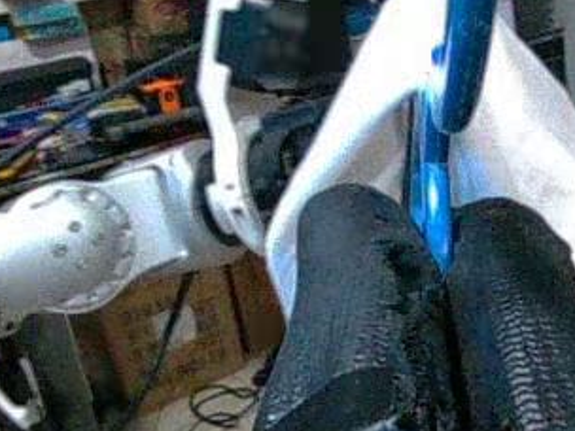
Prompt: Can you tell if point (294, 68) is more than 70 centimeters away from the camera? Answer yes or no.
Response: no

Prompt: Straight-line distance, point (530, 295) to point (462, 360)? Tell me briefly.
Response: Roughly 0.8 centimeters in a straight line.

Prompt: Estimate the distance from the camera to point (462, 360). Tell me briefly.
Response: Roughly 6.8 centimeters from the viewpoint.

Prompt: What's the camera's distance to point (530, 295)? Tell me briefly.
Response: I'd say 6.7 centimeters.

